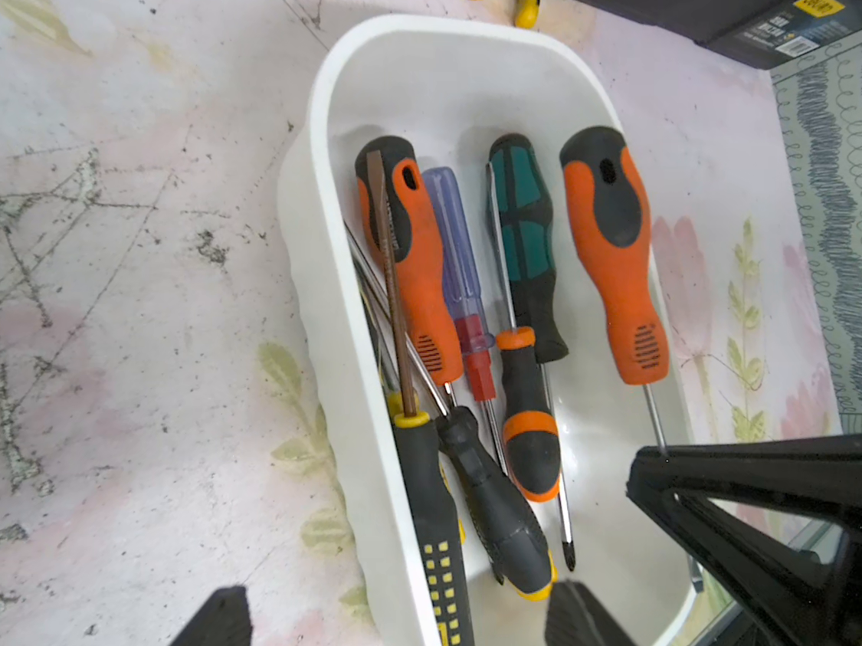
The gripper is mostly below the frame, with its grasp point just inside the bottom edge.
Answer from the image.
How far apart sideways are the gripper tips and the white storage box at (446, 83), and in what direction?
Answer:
The lateral move that lines the hand up with the white storage box at (446, 83) is 2.1 cm to the right.
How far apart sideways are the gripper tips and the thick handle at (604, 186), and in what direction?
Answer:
The lateral move that lines the hand up with the thick handle at (604, 186) is 6.9 cm to the right.
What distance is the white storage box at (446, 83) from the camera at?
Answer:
The white storage box at (446, 83) has a depth from the camera of 22.7 cm.
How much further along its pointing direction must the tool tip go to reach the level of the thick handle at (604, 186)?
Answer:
Depth-wise, along the approach, the thick handle at (604, 186) lies in front of the fingers by 11.0 cm.
